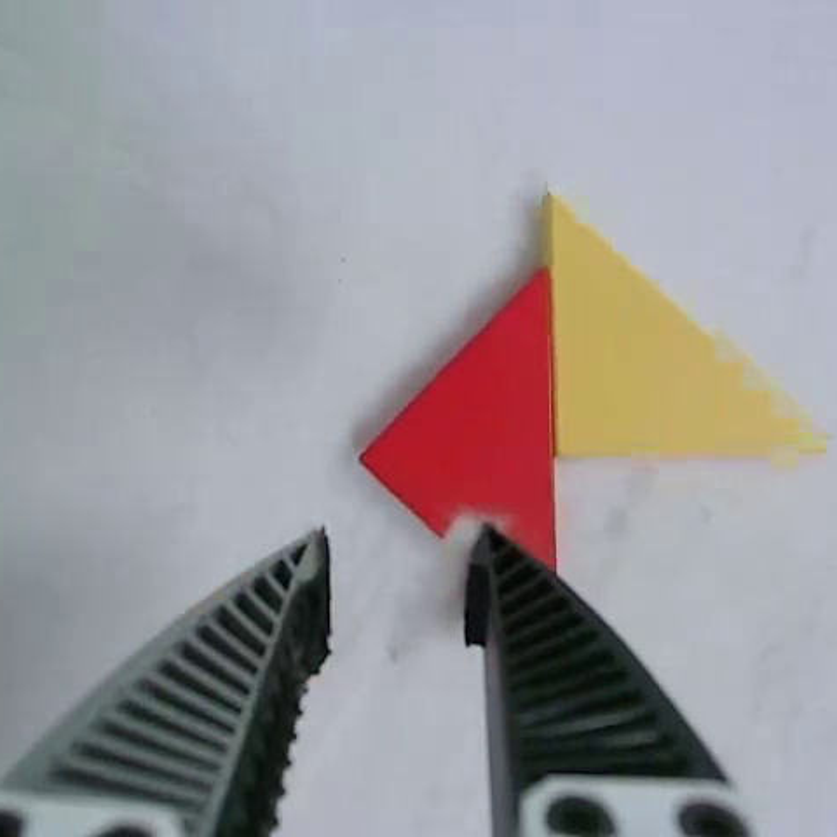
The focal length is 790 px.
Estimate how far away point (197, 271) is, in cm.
19.4
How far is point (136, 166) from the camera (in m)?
0.193
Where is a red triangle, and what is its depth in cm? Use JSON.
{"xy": [471, 445], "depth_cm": 18.9}
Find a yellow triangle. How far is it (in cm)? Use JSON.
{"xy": [646, 384], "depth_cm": 18.8}
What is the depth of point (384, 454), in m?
0.191
